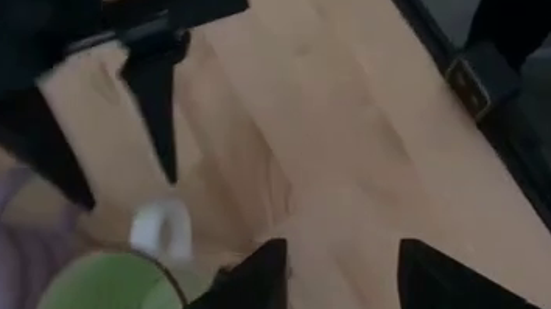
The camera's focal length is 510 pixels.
Comparing the green mug @ x=108, y=305 and the surface at x=543, y=280, the more distant object is the surface at x=543, y=280.
Of the surface at x=215, y=0 and the surface at x=189, y=157, the more remote from the camera is the surface at x=189, y=157.
The distance from the green mug @ x=108, y=305 to the surface at x=189, y=157 is 7 in.
The estimated distance from the surface at x=53, y=89 to the surface at x=411, y=6 is 13 in.
In camera coordinates, the surface at x=245, y=179 has a depth of 16 in.
As the crow flies, the surface at x=215, y=0 to the surface at x=543, y=280 is 12 in.
